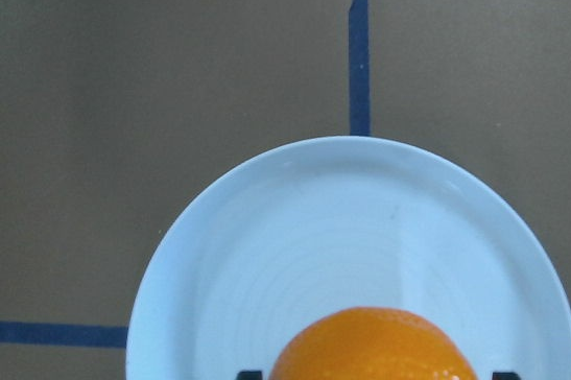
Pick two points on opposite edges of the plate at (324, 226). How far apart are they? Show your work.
True size ≈ 17.1 cm
Edge pixels: (152, 258), (548, 258)
Size in pixels = 548 − 152 = 396 px
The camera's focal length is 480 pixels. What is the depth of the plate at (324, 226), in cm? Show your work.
Distance = focal length × true size / size in pixels = 480 × 17.1 / 396 = 20.7 cm
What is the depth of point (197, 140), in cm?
23.4
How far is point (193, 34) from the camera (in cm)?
24.2
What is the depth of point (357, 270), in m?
0.219
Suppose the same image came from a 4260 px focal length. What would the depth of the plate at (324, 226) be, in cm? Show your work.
Distance = focal length × true size / size in pixels = 4260 × 17.1 / 396 = 184.0 cm
